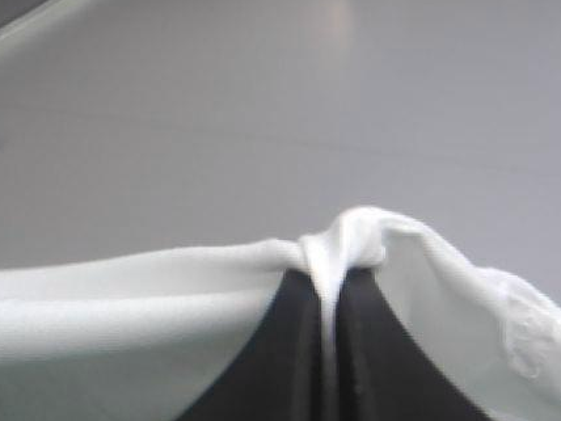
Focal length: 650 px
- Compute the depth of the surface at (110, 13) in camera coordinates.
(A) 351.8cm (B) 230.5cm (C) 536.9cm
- A
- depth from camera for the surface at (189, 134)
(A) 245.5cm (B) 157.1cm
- A
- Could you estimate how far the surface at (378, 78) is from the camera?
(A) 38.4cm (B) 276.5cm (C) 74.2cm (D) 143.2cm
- B
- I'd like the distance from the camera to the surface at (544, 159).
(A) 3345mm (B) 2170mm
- B
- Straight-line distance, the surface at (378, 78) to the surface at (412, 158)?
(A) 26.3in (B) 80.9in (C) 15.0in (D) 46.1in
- A
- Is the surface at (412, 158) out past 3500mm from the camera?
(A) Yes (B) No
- B
